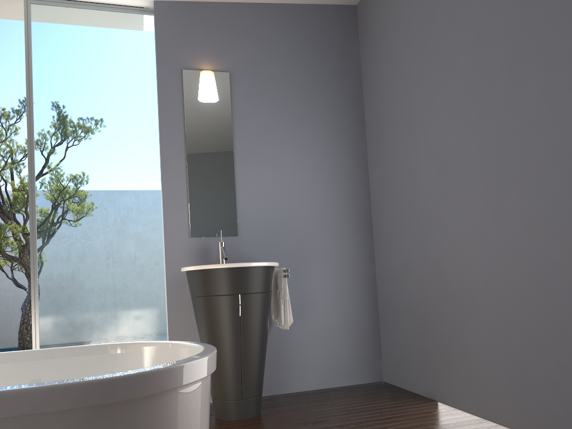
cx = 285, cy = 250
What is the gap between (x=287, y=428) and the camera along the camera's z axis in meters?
2.86

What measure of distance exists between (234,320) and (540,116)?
1984 millimetres

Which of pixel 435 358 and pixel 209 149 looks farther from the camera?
pixel 209 149

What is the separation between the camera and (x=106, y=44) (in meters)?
3.69

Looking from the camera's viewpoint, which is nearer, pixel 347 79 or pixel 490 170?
pixel 490 170

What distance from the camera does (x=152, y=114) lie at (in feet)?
12.3

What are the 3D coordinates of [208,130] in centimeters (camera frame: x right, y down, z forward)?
(-59, -90, 373)

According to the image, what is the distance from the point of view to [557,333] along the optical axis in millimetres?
2304

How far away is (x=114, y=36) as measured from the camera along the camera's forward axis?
3710 mm

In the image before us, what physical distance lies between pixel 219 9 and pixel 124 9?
0.72 m

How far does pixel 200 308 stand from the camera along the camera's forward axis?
309cm

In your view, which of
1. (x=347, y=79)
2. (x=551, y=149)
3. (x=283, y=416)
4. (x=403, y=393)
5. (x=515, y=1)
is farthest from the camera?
(x=347, y=79)

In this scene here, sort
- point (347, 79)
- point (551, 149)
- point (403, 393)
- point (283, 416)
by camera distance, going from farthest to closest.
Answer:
point (347, 79) > point (403, 393) > point (283, 416) > point (551, 149)

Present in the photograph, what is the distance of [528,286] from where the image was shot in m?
2.46

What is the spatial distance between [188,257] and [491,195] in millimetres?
2084

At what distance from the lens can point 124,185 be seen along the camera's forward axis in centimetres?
364

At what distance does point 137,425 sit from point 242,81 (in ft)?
10.3

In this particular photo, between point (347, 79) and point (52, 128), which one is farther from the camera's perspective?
point (347, 79)

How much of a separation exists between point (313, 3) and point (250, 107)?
1066 millimetres

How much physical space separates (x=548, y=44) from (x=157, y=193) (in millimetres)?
2652

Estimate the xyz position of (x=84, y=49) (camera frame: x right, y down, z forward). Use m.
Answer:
(-1.49, -1.48, 3.64)

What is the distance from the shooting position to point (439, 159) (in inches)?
124

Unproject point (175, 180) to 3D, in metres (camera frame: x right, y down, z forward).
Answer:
(-0.82, -0.51, 3.64)
